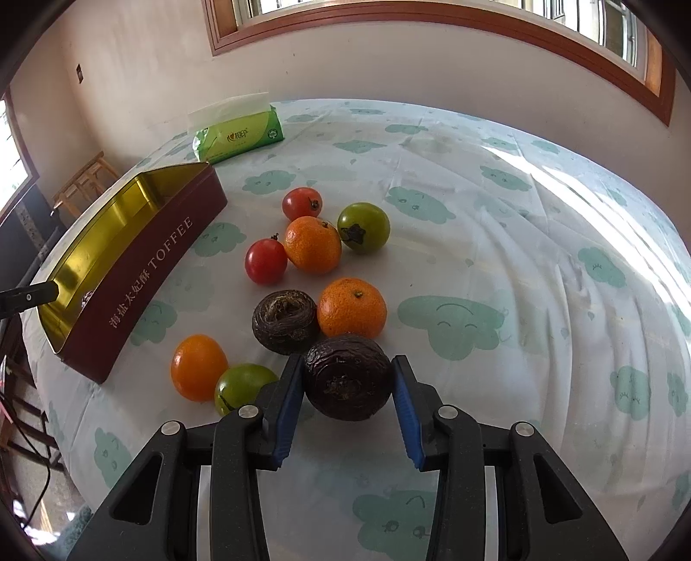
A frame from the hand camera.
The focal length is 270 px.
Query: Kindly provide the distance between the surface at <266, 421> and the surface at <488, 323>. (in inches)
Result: 5.5in
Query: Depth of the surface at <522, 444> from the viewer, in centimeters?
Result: 5.6cm
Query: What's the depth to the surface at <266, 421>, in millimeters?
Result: 72mm
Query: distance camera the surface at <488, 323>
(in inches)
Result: 6.0in
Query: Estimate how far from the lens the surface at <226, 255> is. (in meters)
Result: 0.206m
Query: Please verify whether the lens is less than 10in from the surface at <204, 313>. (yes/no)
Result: Yes
